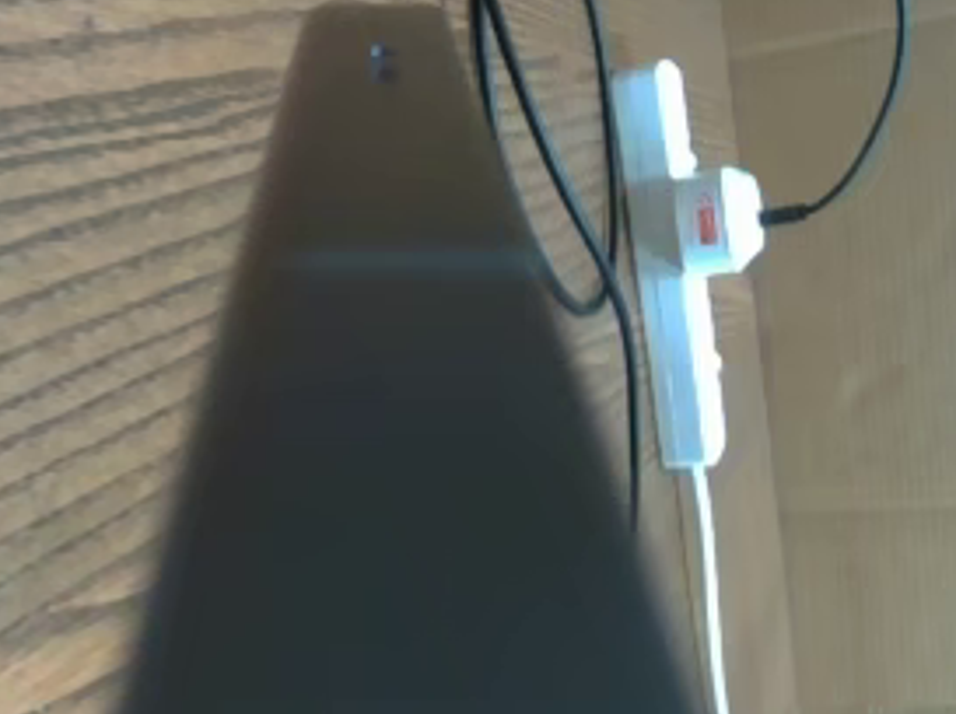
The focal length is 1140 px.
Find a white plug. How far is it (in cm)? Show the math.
Location: (702, 239)
Edge pixels: (675, 63), (724, 430)
Span in pixels = √((724 − 675)² + (430 − 63)²) = 370 px
Physical span ≈ 19.3 cm
Distance = focal length × physical span / span in pixels = 1140 × 19.3 / 370 = 59.5 cm
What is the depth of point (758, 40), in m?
0.89
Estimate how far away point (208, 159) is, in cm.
24.4
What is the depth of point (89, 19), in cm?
21.3
